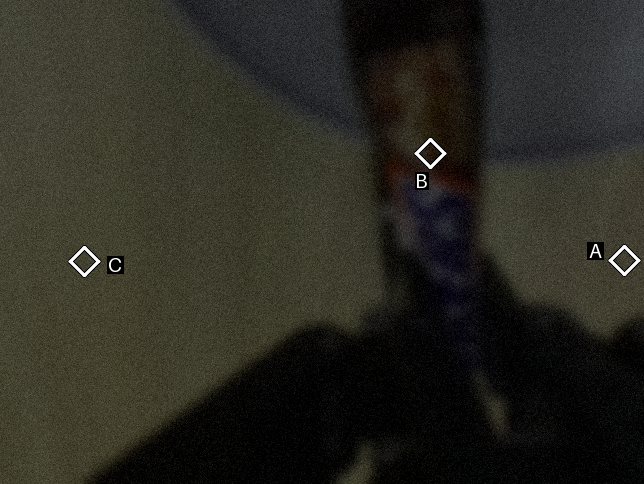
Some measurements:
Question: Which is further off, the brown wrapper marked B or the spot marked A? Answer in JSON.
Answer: {"answer": "spot marked A"}

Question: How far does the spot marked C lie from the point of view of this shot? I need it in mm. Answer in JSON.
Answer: {"answer_mm": 278}

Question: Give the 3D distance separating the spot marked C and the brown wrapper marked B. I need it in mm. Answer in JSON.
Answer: {"answer_mm": 190}

